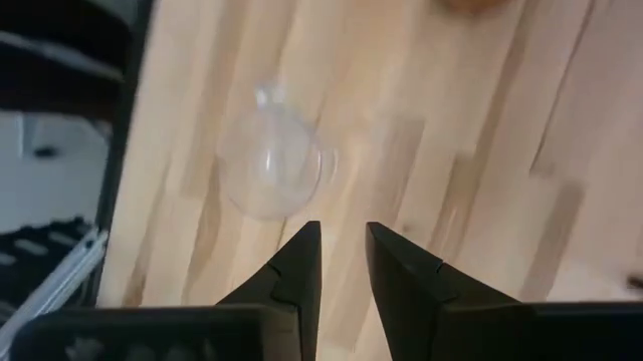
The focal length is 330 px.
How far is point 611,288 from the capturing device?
25.3cm

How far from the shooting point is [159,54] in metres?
0.318

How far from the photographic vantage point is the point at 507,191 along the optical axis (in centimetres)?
26.3

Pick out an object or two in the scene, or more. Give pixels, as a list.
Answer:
- clear glass cup (268, 175)

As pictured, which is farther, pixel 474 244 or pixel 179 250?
pixel 179 250

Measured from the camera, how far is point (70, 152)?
1.251 m

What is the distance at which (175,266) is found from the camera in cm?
33.3

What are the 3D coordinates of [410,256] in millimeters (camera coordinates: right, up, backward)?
(22, -19, -81)

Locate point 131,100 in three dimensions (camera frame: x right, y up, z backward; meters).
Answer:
(-0.189, 0.079, -0.325)

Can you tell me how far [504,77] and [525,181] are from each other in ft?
0.275

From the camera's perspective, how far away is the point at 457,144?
0.881 ft

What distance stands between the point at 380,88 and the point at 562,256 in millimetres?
199

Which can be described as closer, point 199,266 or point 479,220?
point 479,220

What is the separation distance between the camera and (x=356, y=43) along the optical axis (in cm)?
28.0

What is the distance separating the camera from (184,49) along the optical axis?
31.2 cm

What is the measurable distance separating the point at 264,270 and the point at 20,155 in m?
1.676

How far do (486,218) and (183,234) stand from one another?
0.921ft
